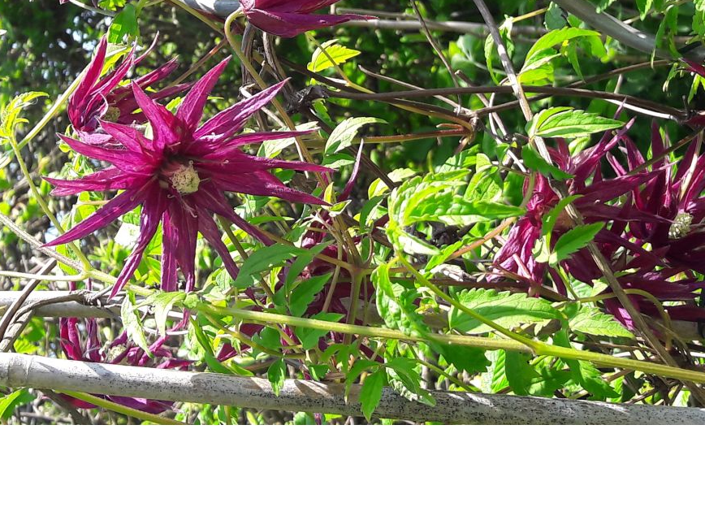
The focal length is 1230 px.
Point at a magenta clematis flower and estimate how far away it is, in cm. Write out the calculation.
Pixel: (182, 178)
Endpoints: (49, 243), (294, 133)
Apparent span = sqrt((294 - 49)**2 + (243 - 133)**2) = 269 px
Real span ~ 8.2 cm
Distance from the camera = focal length * real span / apparent span = 1230 * 8.2 / 269 = 37.5 cm
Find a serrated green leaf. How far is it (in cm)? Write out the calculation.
Pixel: (498, 310)
Endpoints: (449, 312), (555, 309)
Apparent span = sqrt((555 - 449)**2 + (312 - 309)**2) = 106 px
Real span ~ 3.3 cm
Distance from the camera = focal length * real span / apparent span = 1230 * 3.3 / 106 = 38.3 cm
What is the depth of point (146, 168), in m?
0.375
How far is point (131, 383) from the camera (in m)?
0.407
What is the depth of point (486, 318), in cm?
37.7
